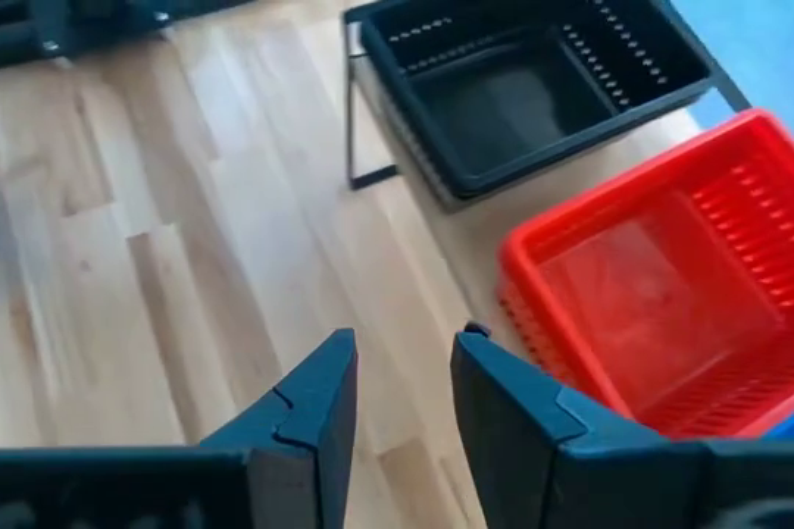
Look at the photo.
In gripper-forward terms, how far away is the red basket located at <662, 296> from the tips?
15.0 cm.
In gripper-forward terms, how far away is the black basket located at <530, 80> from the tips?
23.5 cm.
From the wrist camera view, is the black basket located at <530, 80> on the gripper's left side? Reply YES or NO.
NO.
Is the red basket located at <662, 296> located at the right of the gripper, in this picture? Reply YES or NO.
YES.
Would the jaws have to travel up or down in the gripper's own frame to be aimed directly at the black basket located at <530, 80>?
Up.
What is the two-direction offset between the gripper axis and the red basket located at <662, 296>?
Right 16.0 cm, then down 5.4 cm.
